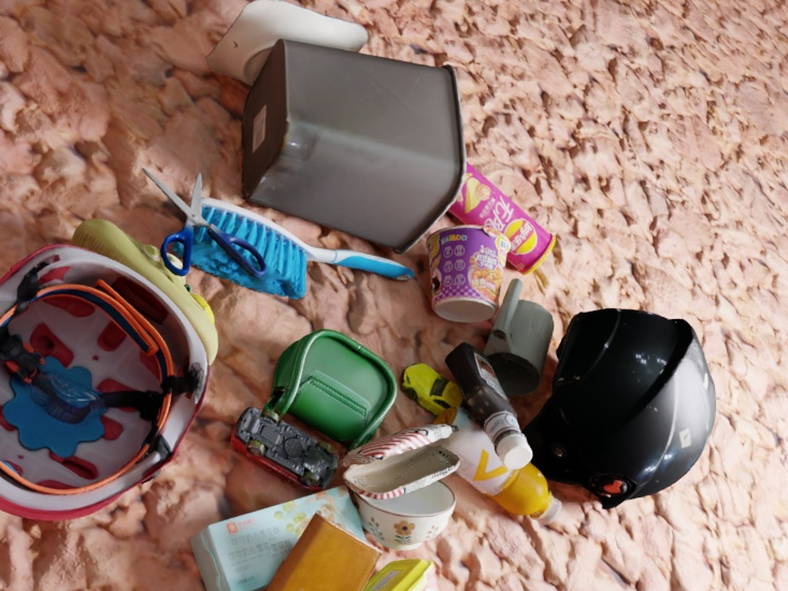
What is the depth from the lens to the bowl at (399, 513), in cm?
109.1
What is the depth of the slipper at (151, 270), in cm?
101.6
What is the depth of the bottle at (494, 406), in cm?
117.4
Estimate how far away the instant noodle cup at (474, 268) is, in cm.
127.9
